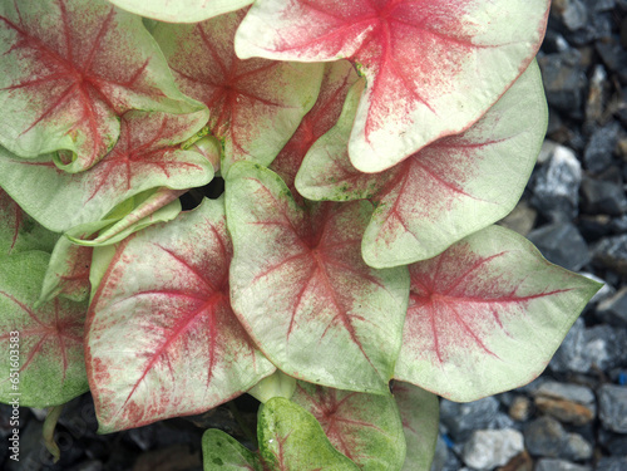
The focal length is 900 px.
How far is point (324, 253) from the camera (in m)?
0.510
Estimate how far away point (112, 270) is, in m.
0.477
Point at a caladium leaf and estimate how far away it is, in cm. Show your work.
Pixel: (437, 177)
Edge pixels: (309, 197), (542, 140)
Size in pixels = sqrt((542 - 309)^2 + (197 - 140)^2) = 240 px
Physical size ≈ 13.0 cm
Distance from the camera = focal length * physical size / size in pixels = 900 * 13.0 / 240 = 48.8 cm
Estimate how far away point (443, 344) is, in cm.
51.9
